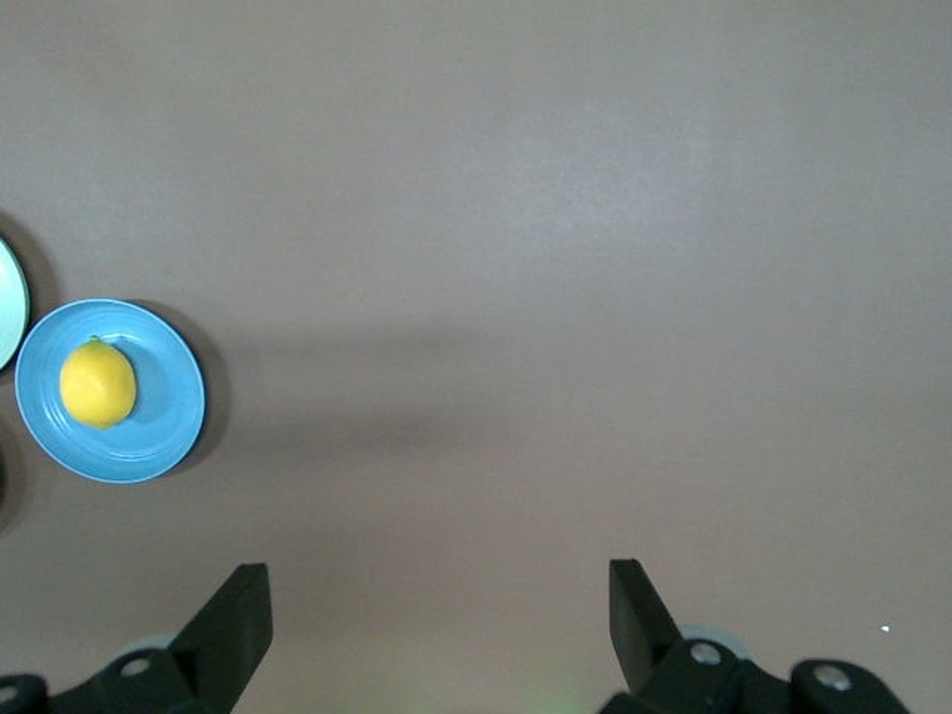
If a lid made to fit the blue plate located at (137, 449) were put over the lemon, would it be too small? no
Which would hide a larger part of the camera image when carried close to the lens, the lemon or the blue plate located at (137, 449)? the blue plate
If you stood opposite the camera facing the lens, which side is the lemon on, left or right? right
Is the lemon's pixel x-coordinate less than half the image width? yes
